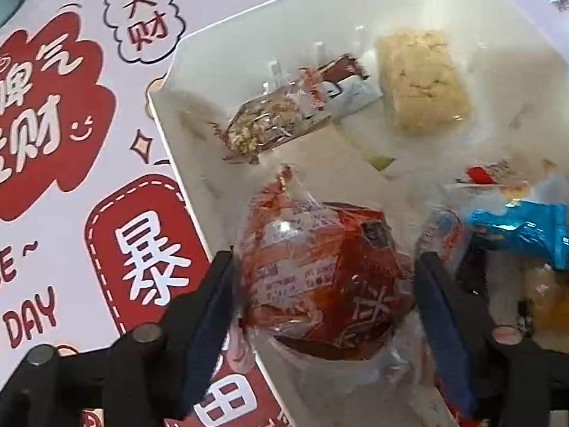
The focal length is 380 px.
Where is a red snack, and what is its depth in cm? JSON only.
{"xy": [326, 276], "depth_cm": 9.0}
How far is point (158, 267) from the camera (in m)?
0.24
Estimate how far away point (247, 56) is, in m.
0.25
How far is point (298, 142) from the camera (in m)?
0.24
